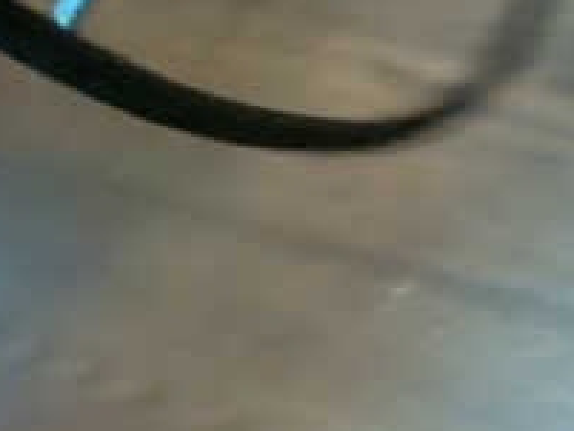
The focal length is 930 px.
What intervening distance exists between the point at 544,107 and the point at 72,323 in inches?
9.44

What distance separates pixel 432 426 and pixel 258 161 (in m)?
0.116

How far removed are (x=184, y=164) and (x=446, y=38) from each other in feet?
0.398

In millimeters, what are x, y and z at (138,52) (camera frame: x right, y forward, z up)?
(-54, 362, 62)

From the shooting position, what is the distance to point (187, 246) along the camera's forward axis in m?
0.376

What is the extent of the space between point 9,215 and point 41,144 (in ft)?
0.138

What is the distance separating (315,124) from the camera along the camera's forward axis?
1.070ft

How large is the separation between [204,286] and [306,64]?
0.345ft

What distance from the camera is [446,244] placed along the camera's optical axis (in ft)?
1.021

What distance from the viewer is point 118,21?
361 millimetres

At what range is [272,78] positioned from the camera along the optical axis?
0.330 m

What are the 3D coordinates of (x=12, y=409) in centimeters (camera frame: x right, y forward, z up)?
(-12.7, 46.6, -9.2)

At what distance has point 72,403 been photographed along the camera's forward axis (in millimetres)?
441

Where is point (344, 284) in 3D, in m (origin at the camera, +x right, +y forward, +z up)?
(0.022, 0.339, -0.025)

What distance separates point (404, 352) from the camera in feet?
1.094

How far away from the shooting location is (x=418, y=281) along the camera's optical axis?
321 mm

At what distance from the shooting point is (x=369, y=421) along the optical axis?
351 millimetres

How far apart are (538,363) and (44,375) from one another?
0.241m
